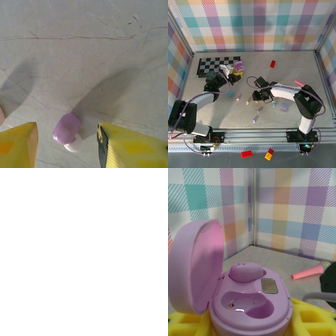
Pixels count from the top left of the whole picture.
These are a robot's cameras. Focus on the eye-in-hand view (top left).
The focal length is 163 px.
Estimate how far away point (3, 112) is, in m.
0.14
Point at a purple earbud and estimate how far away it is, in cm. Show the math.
Pixel: (67, 128)
Edge pixels: (62, 144), (80, 120)
Size in the image = √((80 - 62)² + (144 - 120)²) = 30 px
Actual size ≈ 1.9 cm
Distance from the camera = focal length × actual size / size in the image = 163 × 1.9 / 30 = 10.3 cm
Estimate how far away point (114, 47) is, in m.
0.10
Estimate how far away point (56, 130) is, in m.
0.11
